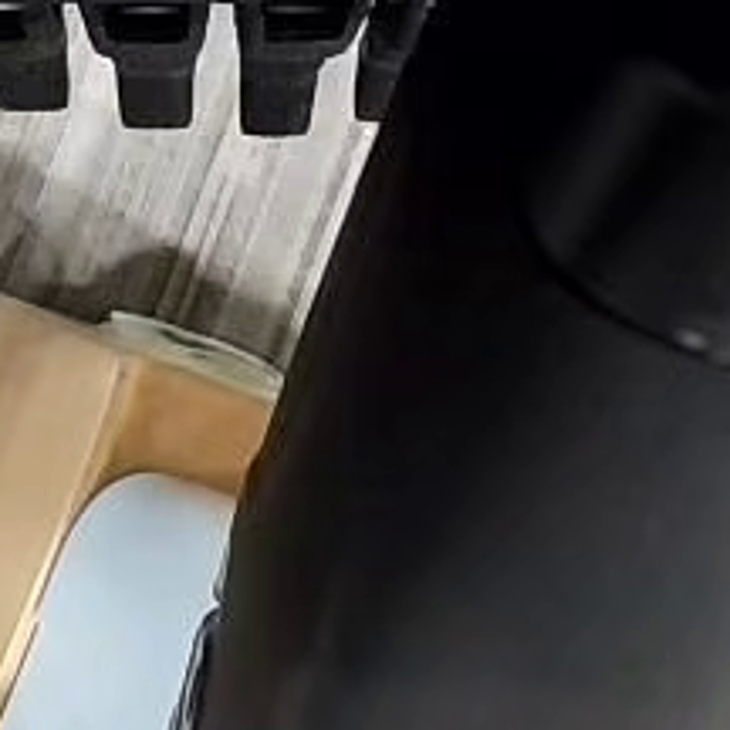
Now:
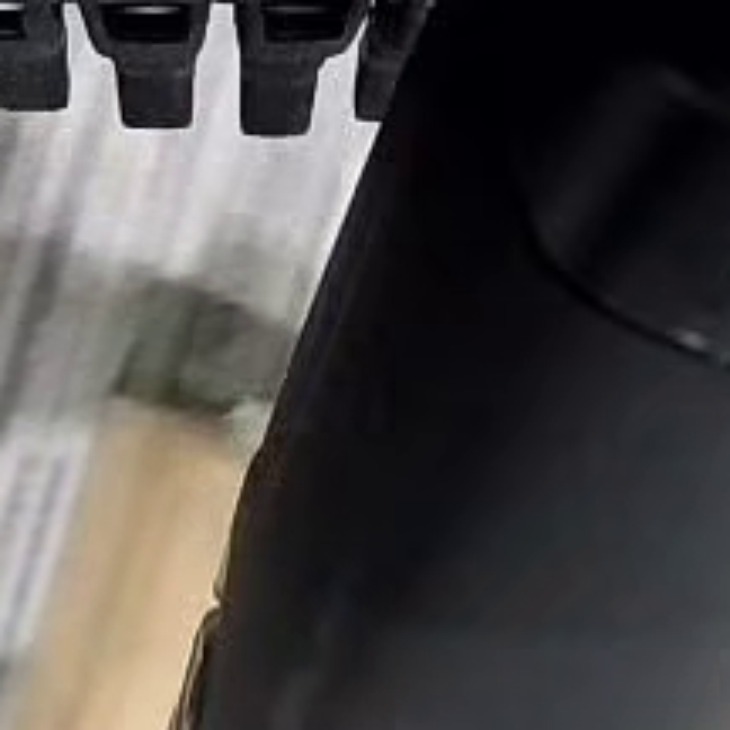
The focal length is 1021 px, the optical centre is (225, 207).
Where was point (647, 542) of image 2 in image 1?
on the gripper
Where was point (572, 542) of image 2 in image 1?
on the gripper
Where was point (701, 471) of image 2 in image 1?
on the gripper
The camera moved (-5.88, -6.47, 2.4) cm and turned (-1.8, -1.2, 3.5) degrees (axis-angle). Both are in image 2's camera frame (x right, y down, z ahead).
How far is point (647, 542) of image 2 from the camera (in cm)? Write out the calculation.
In image 1: it moves with the camera, so can't triangulate
Estimated depth ≈ 6.4 cm
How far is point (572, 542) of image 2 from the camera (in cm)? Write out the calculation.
In image 1: it moves with the camera, so can't triangulate
Estimated depth ≈ 6.5 cm
